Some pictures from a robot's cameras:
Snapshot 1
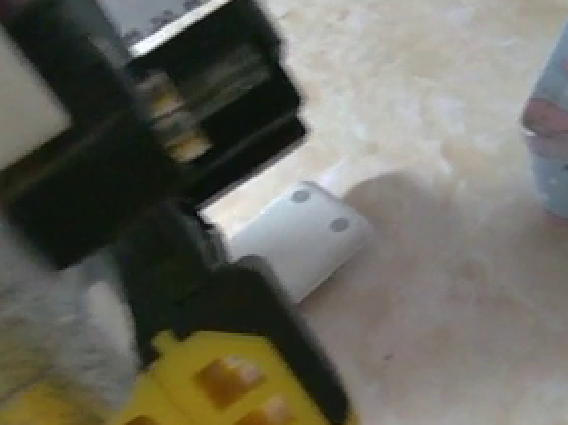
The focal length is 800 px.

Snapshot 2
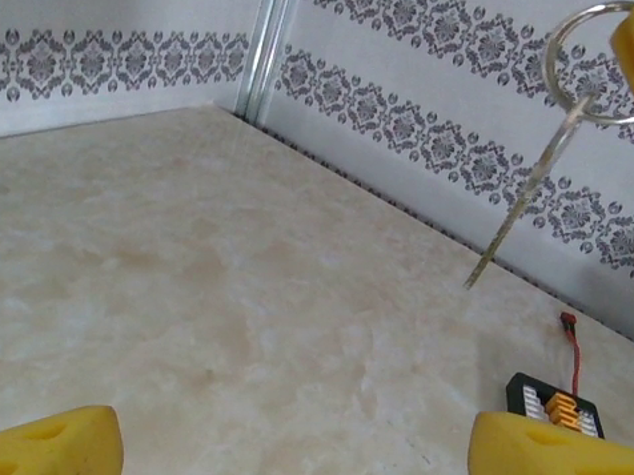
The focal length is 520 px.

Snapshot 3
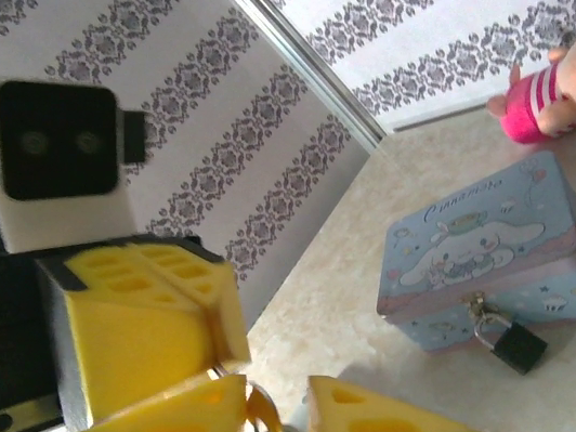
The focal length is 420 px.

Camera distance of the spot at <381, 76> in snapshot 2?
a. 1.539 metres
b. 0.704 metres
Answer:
b
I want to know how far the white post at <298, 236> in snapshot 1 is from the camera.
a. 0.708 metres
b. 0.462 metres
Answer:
b
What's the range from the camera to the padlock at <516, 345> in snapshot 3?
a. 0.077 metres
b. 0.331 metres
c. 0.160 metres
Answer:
b
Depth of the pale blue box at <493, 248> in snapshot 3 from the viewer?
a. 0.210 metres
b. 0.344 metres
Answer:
b
